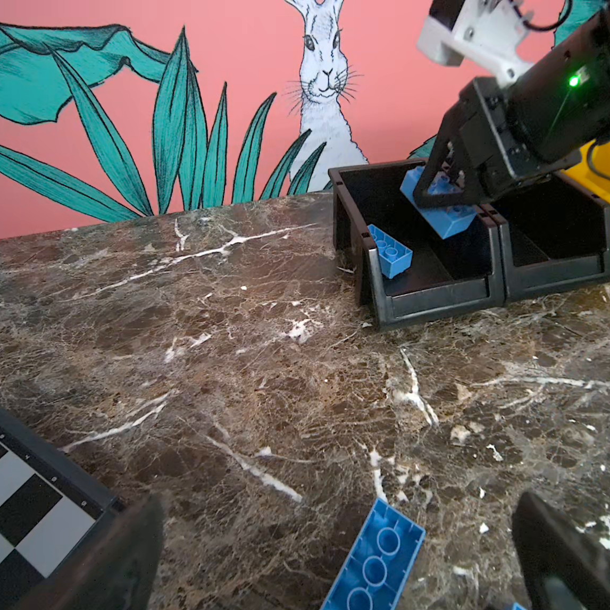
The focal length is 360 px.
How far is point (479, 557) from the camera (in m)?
0.215
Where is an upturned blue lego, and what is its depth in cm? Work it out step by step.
Position in the image: (372, 569)
Edges: (346, 561), (403, 590)
Span in the image = √((403 - 346)² + (590 - 561)²) = 64 px
Actual span ≈ 3.3 cm
Distance from the camera = focal length · actual span / span in the image = 360 · 3.3 / 64 = 18.6 cm
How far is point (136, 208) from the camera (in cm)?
50.0
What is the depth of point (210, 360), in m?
0.315
